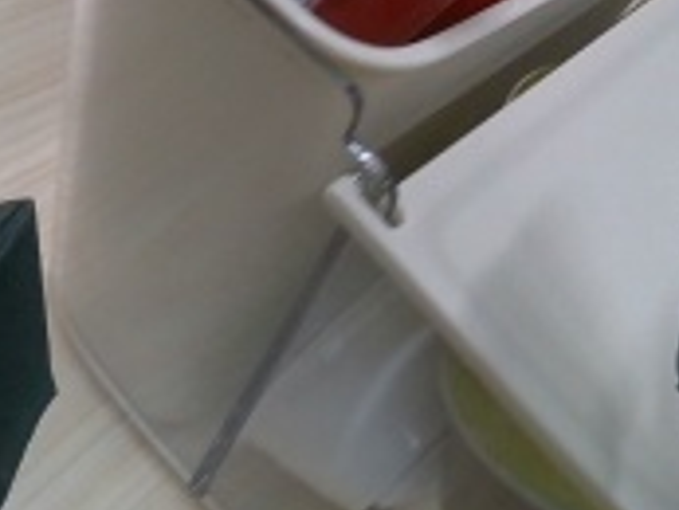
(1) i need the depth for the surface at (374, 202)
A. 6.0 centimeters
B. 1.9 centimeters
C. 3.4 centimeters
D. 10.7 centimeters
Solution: D
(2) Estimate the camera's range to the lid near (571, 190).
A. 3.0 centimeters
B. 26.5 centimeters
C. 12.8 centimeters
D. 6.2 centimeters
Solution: C
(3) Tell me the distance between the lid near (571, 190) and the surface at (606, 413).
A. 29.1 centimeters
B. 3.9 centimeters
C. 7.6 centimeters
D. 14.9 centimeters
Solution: B
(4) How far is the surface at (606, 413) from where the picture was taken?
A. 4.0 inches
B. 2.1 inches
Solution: A
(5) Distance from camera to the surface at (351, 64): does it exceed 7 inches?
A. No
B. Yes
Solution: A
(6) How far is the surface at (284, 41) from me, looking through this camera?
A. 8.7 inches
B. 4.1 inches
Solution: B
